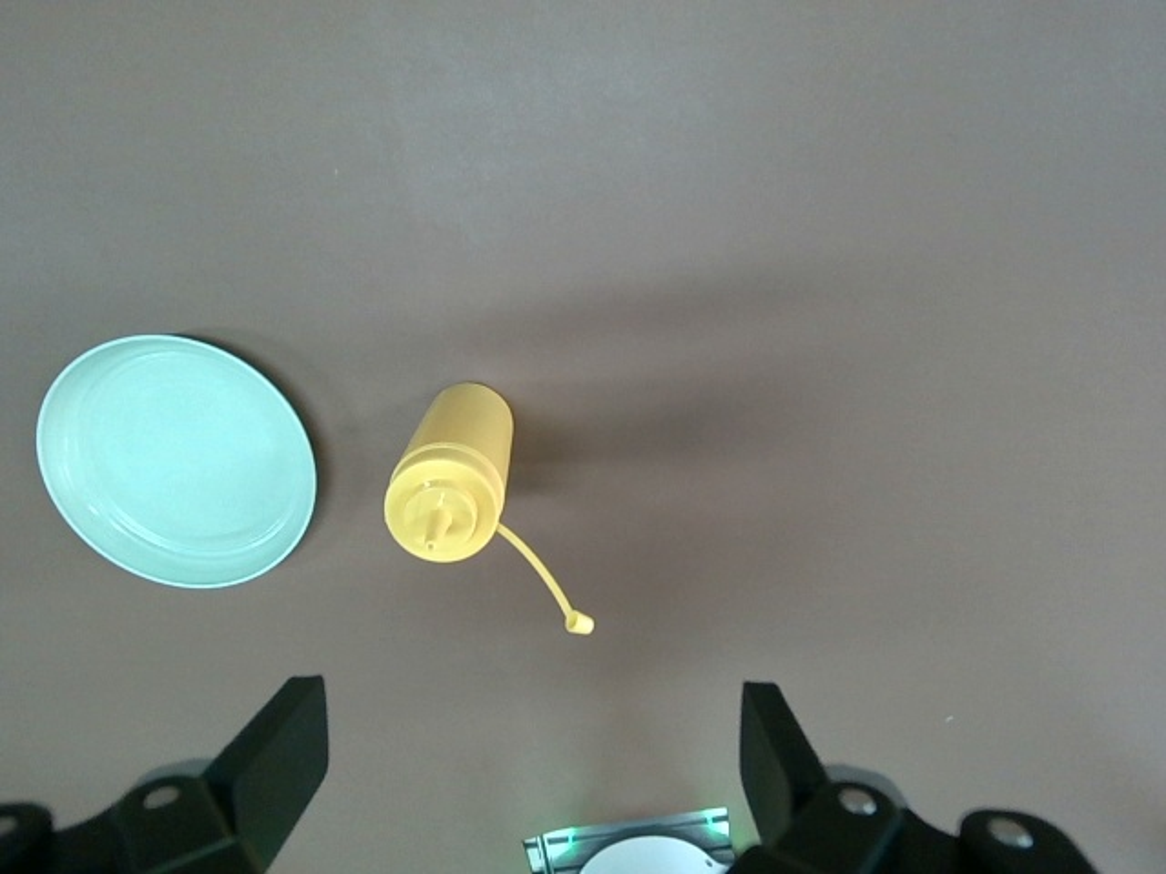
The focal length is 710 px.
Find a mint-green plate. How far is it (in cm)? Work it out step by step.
Location: (175, 456)
Opposite edges: (46, 396), (307, 526)
Size in the image = √((307 − 46)² + (526 − 396)²) = 292 px
True size ≈ 19.9 cm
Depth = focal length × true size / size in the image = 710 × 19.9 / 292 = 48.4 cm
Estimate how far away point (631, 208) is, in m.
0.48
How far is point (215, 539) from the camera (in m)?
0.55
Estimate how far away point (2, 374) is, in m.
0.51
